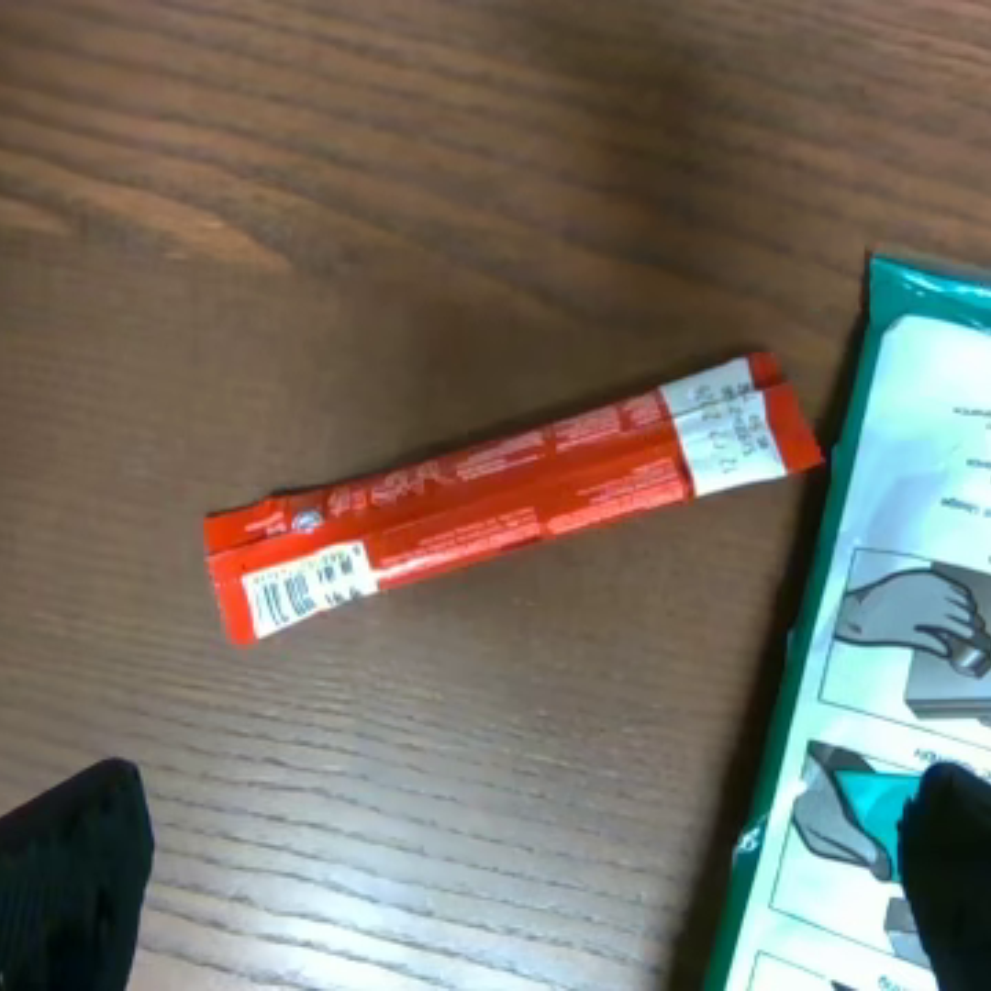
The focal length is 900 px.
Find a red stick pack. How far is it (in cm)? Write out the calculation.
Location: (513, 491)
Endpoints: (213, 584), (799, 402)
Span in the image = √((799 - 213)² + (584 - 402)²) = 614 px
True span ≈ 15.9 cm
Distance = focal length × true span / span in the image = 900 × 15.9 / 614 = 23.3 cm
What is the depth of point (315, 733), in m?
0.230
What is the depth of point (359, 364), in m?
0.239
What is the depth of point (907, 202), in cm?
24.7
